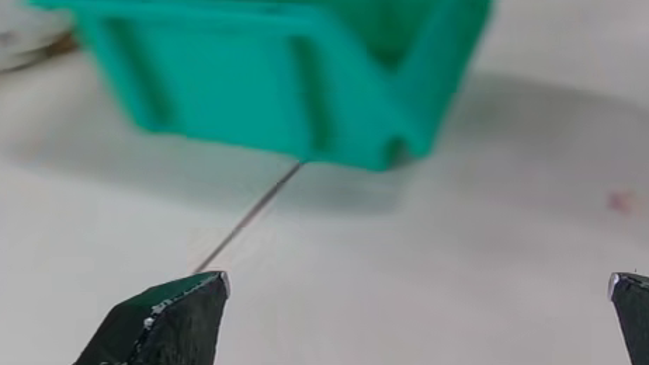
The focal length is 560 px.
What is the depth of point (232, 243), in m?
0.246
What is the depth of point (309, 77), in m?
0.233
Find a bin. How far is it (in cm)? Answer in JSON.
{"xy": [333, 56], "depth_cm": 22.0}
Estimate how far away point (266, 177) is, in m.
0.271
